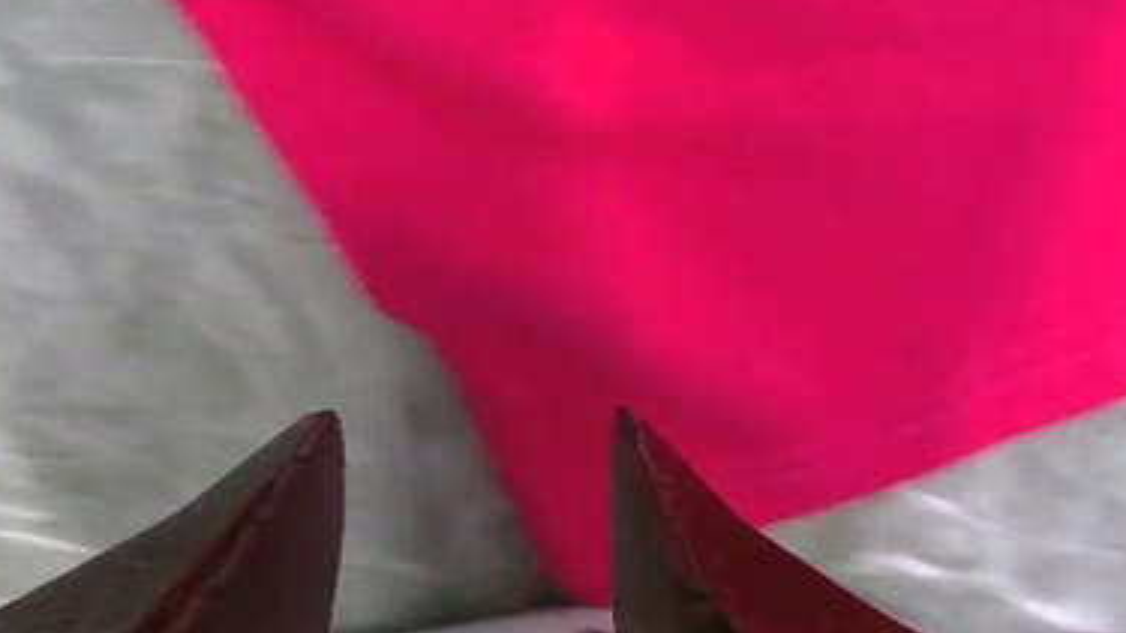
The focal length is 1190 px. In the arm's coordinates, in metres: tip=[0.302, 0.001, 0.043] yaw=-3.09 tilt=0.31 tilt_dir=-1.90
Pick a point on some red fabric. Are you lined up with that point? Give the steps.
Red fabric: pixel (839, 22)
Going straight down, the gripper lands at: (453, 301)
Offset right in the picture ≈ 0.052 m
Offset up in the picture ≈ 0.040 m
Picture right, in the arm's axes = (cos(yaw), sin(yaw)) = (cos(-3.09), sin(-3.09)) = (-0.999, -0.052)
Picture up, in the arm's axes = (-sin(yaw), cos(yaw)) = (0.052, -0.999)
Move = offset right × picture right + offset up × picture up = 0.052 × (-0.999, -0.052) + 0.040 × (0.052, -0.999) = (-0.050, -0.043) m
Goal = tip + move = (0.302, 0.001) + (-0.050, -0.043) = (0.252, -0.042) m
Distance to move = √((-0.050)² + (-0.043)²) = 0.066 m
Lined up (within 0.02 m)? 0.066 ≥ 0.02, so no
